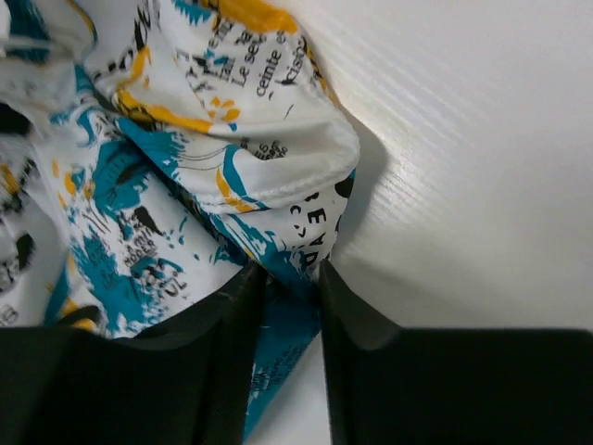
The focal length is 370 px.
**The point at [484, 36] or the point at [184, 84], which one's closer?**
point at [484, 36]

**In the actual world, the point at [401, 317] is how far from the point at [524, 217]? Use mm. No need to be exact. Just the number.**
61

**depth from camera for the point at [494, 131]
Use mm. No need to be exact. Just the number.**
134

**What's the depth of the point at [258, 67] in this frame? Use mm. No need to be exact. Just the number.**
148

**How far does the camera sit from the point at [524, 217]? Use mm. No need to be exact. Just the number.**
132

